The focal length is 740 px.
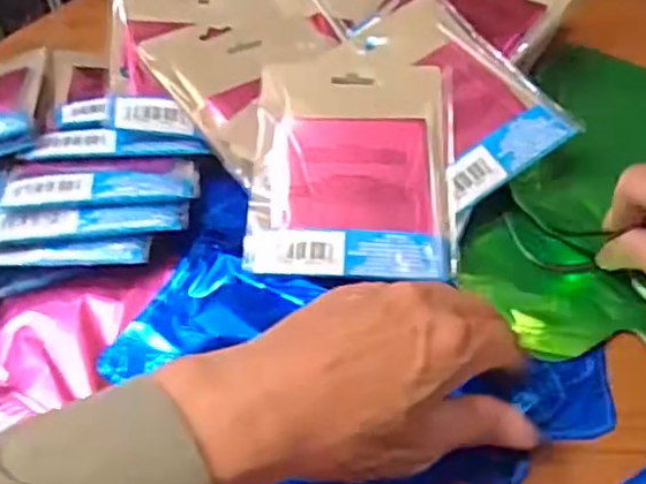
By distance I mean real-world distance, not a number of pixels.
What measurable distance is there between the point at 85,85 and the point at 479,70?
0.30 metres

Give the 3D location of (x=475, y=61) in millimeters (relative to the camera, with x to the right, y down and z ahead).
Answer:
(102, -120, 488)

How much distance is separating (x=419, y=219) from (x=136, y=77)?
0.23m

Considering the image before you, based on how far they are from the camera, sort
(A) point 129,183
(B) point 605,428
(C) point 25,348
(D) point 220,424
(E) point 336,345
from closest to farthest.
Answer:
(D) point 220,424 → (E) point 336,345 → (B) point 605,428 → (C) point 25,348 → (A) point 129,183

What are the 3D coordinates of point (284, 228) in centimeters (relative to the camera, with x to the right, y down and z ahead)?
(-2.2, -0.8, 42.9)

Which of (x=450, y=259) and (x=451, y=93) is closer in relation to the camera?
(x=450, y=259)

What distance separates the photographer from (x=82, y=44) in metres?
0.65

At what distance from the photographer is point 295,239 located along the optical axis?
1.396ft

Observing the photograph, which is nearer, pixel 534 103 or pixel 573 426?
pixel 573 426

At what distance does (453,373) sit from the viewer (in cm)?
29.3

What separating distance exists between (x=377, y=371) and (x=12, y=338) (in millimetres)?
243

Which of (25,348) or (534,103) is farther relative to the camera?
(534,103)

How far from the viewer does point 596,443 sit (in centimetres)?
35.4

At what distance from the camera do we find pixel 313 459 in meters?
0.27

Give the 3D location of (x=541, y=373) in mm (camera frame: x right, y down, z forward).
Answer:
(114, 69, 378)

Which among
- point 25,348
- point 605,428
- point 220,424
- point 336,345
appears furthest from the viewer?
point 25,348

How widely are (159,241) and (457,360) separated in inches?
9.39

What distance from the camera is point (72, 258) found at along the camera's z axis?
44.3 centimetres

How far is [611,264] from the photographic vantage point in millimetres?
409

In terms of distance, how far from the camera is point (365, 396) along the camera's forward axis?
0.915ft

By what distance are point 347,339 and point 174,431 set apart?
0.08 m

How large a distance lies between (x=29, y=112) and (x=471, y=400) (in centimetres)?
35.7

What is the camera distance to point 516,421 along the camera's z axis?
328 mm
